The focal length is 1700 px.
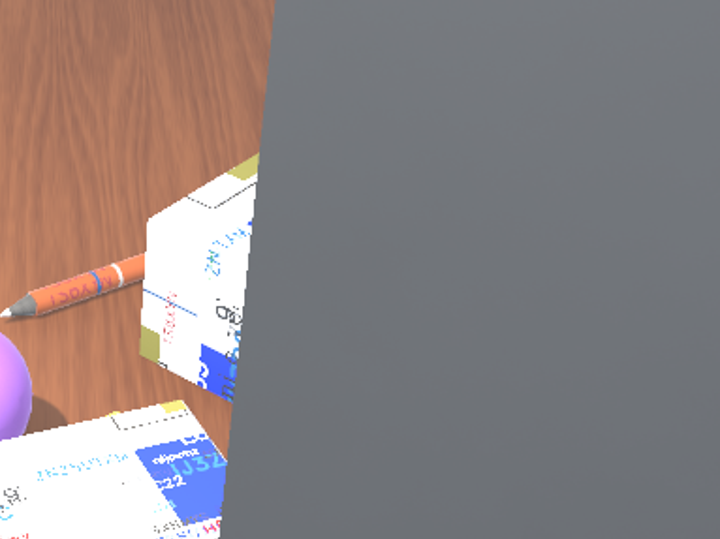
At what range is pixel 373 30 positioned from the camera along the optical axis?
313mm

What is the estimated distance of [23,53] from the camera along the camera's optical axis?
3.415 feet

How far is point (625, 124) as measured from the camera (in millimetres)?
314

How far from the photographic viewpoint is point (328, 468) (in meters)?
0.368

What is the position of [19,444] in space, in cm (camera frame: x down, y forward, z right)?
(4.8, 45.7, -9.3)

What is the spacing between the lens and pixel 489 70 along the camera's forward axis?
1.026 ft

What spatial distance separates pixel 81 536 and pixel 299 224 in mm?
135

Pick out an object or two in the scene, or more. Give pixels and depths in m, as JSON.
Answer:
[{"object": "marker", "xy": [79, 288], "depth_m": 0.818}]

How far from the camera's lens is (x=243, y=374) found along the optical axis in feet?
1.176

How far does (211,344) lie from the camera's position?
2.507 ft

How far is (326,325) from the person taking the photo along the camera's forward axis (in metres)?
0.348

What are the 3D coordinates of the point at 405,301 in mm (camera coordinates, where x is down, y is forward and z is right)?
(6, 342, 9)
